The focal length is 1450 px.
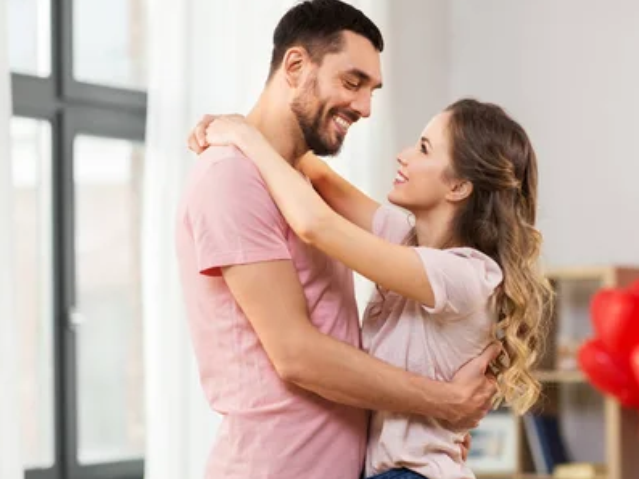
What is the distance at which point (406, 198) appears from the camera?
2403mm

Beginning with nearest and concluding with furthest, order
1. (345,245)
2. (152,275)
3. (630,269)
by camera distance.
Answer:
(345,245) → (152,275) → (630,269)

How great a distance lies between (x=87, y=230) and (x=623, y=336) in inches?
73.1

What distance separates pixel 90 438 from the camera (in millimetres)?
4576

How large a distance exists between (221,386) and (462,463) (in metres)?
0.41

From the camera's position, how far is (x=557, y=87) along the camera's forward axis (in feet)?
19.4

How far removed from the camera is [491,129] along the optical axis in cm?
236

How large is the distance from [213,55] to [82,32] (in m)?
0.41

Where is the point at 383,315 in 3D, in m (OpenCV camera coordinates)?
(0.11, 0.13, 2.40)

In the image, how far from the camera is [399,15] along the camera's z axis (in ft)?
19.4

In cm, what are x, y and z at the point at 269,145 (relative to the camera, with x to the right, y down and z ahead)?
(-8, -15, 232)

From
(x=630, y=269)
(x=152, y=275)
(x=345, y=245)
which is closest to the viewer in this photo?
(x=345, y=245)

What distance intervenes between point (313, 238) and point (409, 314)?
0.24 meters

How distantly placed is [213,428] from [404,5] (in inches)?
87.6

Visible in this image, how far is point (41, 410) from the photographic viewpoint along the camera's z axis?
4395 mm

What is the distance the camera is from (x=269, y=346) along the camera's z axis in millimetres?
2176

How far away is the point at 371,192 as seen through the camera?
5257 mm

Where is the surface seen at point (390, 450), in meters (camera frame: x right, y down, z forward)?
(0.11, 0.33, 2.23)

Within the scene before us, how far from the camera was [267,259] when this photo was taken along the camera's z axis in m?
2.19

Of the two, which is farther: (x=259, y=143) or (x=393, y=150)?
(x=393, y=150)

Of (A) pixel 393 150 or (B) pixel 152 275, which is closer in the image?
(B) pixel 152 275

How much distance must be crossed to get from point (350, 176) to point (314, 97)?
2.71m

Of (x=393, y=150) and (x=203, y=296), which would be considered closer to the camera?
(x=203, y=296)
